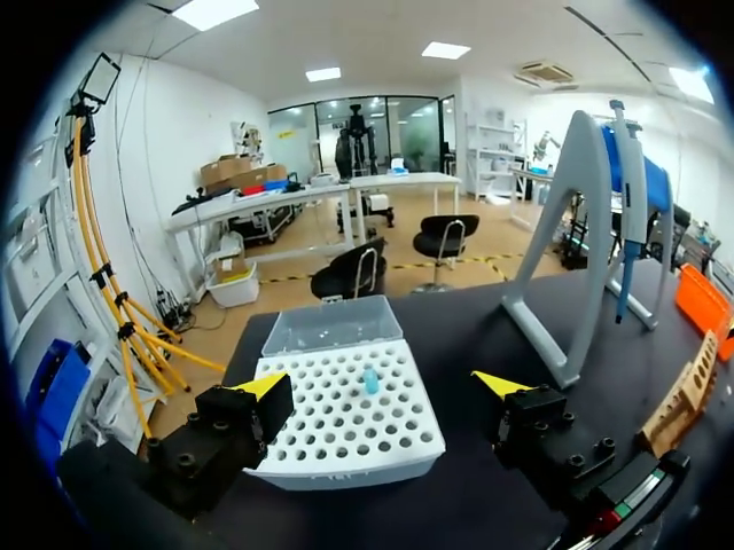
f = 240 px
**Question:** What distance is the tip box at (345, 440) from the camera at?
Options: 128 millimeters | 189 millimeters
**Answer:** 128 millimeters

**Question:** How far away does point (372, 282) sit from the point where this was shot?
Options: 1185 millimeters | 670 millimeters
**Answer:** 1185 millimeters

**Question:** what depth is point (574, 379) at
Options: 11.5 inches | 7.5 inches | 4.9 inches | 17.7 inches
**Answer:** 7.5 inches

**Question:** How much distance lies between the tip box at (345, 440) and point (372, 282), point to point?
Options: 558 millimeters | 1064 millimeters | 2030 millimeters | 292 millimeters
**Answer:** 1064 millimeters

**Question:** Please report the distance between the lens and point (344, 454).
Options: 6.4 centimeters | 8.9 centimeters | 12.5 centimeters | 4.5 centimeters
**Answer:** 12.5 centimeters

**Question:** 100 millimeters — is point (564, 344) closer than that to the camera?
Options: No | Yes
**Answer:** No

